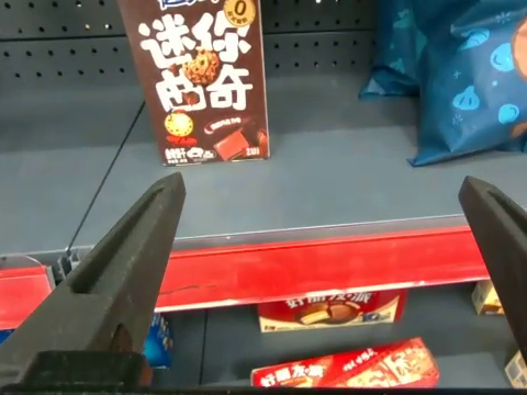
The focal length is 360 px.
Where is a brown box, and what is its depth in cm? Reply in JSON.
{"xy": [194, 37], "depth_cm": 26.1}
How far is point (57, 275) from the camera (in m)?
0.23
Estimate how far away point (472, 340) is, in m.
0.64
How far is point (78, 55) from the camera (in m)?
0.44
